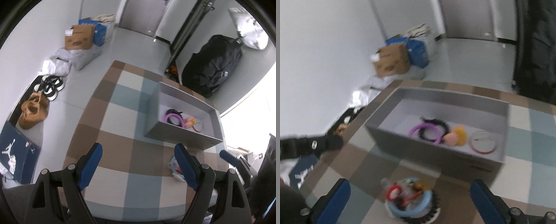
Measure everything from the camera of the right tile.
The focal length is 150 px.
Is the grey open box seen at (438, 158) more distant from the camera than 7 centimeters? Yes.
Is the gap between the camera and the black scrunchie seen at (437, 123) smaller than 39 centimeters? Yes.
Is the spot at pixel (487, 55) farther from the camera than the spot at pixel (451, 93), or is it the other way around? The spot at pixel (487, 55) is the farther one.
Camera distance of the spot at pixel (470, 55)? Around 156.0 centimeters.
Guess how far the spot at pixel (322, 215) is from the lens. The camera is 4.9 centimeters from the spot at pixel (322, 215).
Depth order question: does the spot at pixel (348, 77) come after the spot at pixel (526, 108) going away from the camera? Yes.
